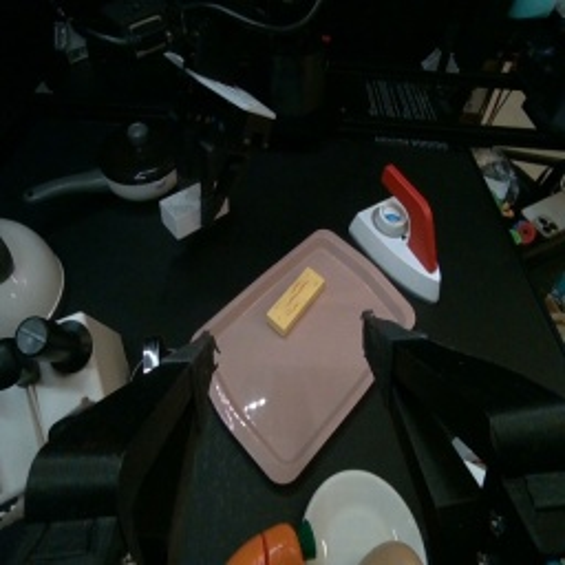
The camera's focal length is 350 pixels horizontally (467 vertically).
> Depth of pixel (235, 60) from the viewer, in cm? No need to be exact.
31
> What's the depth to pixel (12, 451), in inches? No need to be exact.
9
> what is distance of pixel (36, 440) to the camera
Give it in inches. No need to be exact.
9
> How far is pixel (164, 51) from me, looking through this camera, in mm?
280
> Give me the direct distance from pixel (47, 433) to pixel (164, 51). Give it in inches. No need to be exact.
9
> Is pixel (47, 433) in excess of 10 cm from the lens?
Yep
